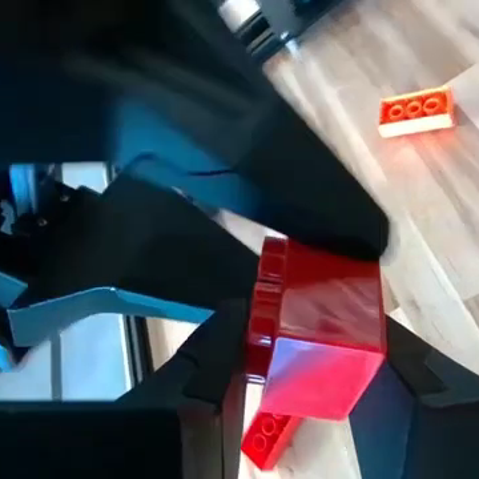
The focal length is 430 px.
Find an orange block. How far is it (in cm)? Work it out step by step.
Location: (415, 112)
Edges: (379, 118), (452, 106)
Apparent size = √((452 − 379)² + (118 − 106)²) = 74 px
Real size ≈ 6.6 cm
Depth = focal length × real size ÷ apparent size = 430 × 6.6 ÷ 74 = 38.4 cm
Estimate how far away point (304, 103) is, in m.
0.51
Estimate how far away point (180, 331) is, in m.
0.49
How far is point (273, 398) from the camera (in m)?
0.09
